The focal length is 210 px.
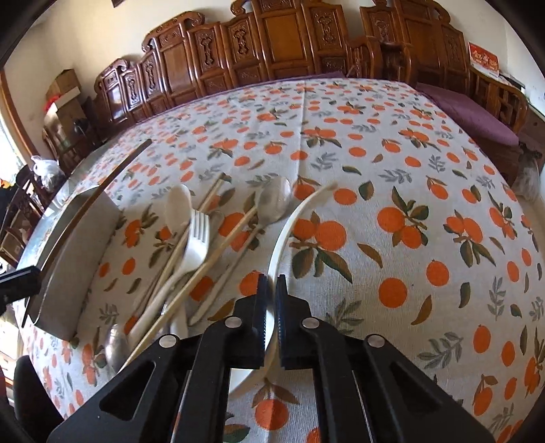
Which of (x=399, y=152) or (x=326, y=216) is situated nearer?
(x=326, y=216)

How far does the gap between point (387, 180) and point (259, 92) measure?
43.1cm

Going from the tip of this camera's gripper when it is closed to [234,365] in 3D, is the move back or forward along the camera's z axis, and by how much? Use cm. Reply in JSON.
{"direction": "back", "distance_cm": 6.3}

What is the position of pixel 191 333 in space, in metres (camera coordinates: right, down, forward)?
(-0.057, 0.074, 0.130)

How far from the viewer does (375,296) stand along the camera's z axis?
12.1 cm

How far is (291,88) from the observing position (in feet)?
1.417

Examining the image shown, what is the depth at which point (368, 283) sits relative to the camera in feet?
0.419

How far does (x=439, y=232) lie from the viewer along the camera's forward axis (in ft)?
0.440

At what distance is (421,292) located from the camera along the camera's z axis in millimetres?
112

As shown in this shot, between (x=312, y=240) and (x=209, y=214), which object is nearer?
(x=312, y=240)

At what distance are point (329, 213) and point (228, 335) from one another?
13.0 centimetres

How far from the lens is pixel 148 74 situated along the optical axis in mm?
1003

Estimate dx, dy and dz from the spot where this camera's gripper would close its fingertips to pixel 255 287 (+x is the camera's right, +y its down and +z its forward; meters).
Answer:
(-0.012, 0.004, 0.015)

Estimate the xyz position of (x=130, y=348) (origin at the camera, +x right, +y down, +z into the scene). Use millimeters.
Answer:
(-112, 94, 120)

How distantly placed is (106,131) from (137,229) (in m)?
2.036

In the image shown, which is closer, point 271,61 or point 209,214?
point 209,214

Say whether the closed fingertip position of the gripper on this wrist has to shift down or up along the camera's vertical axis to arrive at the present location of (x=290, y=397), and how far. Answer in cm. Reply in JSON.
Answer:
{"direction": "down", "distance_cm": 6.2}

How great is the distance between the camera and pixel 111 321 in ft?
0.478

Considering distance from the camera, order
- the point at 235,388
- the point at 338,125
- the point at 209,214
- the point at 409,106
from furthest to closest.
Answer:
the point at 409,106, the point at 338,125, the point at 209,214, the point at 235,388

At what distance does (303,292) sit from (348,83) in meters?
0.515

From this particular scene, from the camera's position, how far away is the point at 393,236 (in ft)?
0.474

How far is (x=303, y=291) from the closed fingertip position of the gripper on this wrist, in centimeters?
2.2

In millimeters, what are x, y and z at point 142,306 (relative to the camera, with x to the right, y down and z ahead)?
(-113, 67, 151)

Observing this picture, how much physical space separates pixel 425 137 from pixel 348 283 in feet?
0.818

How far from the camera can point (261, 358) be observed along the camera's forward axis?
0.220 feet

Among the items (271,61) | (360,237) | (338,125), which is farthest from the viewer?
(271,61)

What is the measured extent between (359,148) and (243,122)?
21.1cm
